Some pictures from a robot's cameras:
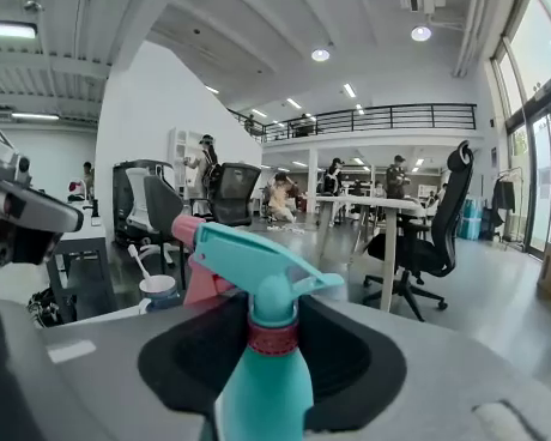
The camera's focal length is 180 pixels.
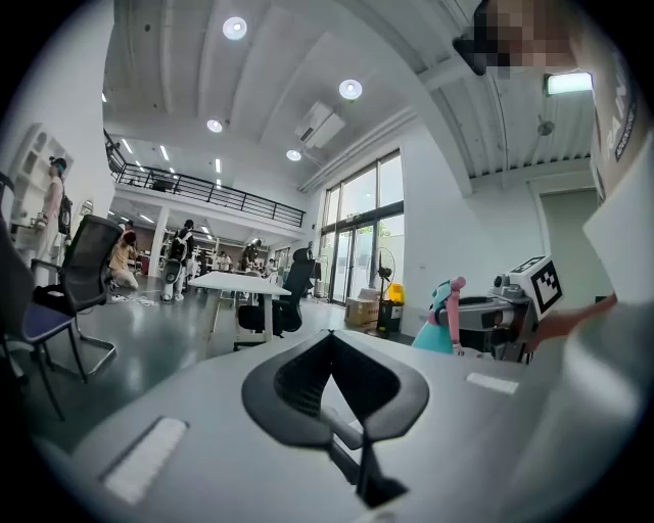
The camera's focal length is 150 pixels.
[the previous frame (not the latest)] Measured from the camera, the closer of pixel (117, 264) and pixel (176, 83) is pixel (117, 264).
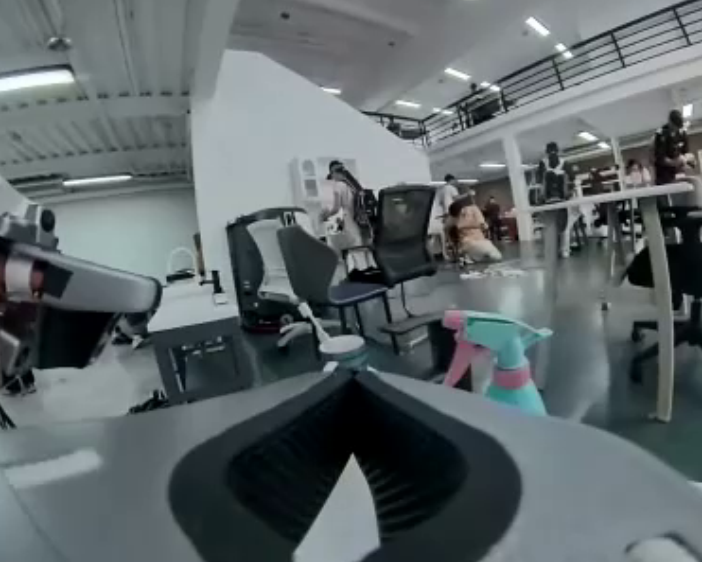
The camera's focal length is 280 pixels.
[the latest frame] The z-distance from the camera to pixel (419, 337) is 180 cm.
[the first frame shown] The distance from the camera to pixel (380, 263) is 81 cm.
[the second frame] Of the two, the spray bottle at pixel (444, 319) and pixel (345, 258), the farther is pixel (345, 258).
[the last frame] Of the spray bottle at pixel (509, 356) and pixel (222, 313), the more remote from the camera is pixel (222, 313).
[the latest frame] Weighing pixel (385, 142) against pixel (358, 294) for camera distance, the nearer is pixel (358, 294).
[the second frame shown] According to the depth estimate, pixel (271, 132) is 423 cm from the camera.
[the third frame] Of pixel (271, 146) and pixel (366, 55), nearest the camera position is pixel (271, 146).
